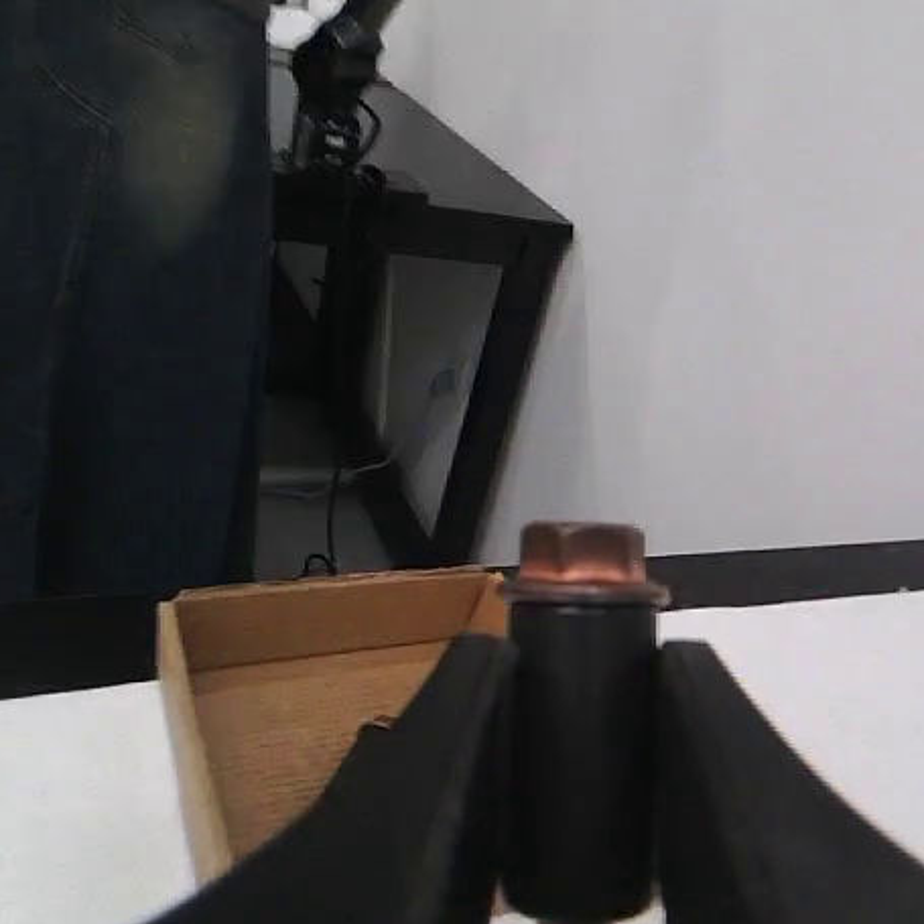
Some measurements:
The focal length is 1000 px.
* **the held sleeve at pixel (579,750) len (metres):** 0.032
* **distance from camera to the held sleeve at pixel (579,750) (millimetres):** 107
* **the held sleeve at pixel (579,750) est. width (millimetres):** 15
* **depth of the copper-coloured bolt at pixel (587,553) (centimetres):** 11.1
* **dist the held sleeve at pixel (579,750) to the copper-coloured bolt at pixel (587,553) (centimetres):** 2.1
